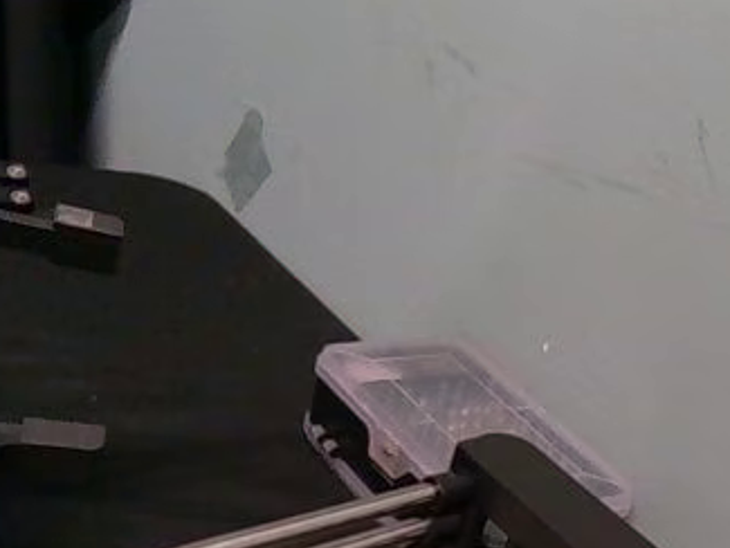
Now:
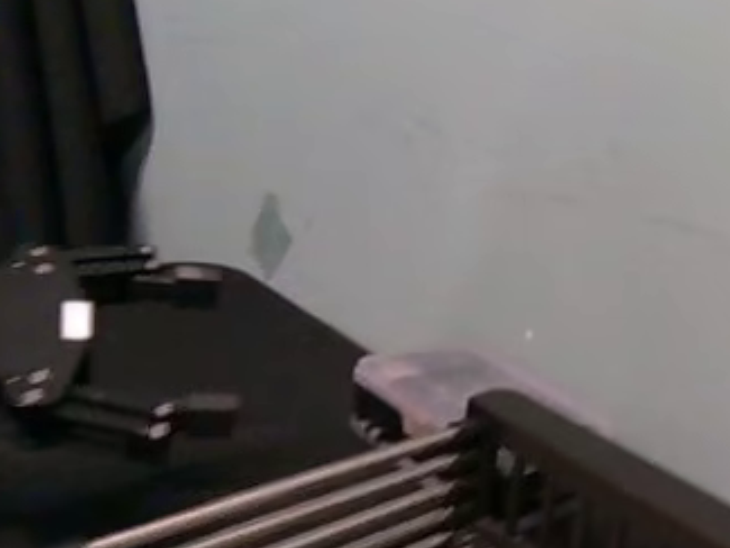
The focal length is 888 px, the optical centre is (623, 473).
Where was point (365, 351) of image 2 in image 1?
[338, 329]
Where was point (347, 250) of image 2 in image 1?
[334, 196]
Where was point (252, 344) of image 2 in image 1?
[200, 293]
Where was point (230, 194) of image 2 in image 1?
[207, 101]
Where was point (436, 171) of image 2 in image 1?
[458, 121]
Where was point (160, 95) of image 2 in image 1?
out of view
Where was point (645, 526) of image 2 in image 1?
out of view
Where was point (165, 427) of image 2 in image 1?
out of view
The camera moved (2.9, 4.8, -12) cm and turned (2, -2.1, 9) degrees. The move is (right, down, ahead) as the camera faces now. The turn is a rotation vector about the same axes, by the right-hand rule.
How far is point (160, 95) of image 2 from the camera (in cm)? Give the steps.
Match in image 1: out of view, so can't triangulate
Depth ~ 89.7 cm
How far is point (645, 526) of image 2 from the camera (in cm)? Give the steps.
Match in image 1: out of view, so can't triangulate
Depth ~ 40.1 cm
